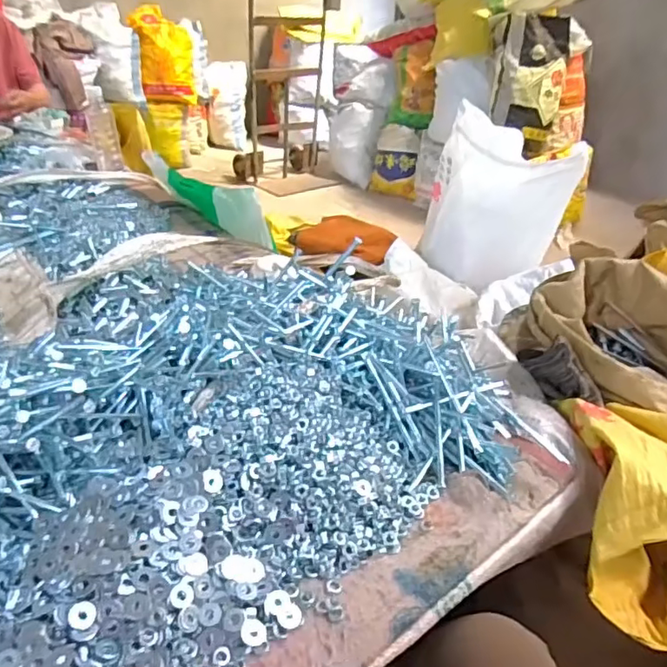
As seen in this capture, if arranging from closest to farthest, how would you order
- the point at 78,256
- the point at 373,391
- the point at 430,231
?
the point at 373,391 → the point at 78,256 → the point at 430,231

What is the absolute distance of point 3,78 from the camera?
6.546ft

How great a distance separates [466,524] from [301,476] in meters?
0.169

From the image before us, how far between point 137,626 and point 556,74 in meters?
2.585

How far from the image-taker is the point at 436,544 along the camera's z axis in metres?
0.529

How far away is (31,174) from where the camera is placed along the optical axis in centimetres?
133.1

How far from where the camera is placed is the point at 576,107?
2560mm

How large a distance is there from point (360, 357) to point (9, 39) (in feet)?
6.810

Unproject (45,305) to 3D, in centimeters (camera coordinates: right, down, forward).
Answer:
(-41.3, -4.0, 79.8)

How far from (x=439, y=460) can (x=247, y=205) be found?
725mm

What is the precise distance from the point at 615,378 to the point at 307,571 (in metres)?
0.479

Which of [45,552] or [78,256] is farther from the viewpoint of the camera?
[78,256]

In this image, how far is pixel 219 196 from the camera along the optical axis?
1.145 metres

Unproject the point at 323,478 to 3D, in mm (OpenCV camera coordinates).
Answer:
(-10, 140, 541)

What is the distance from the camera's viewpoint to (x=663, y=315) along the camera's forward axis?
30.87 inches

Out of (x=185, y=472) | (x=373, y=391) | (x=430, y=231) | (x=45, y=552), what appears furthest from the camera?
(x=430, y=231)

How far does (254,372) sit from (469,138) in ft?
3.006

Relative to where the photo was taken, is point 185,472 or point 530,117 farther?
point 530,117

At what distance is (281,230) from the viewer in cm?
198.8

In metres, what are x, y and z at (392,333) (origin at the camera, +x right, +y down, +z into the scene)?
(0.074, 0.001, 0.704)

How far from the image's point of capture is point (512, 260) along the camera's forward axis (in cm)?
132.1

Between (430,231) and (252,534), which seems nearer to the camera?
(252,534)

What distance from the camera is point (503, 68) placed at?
93.94 inches
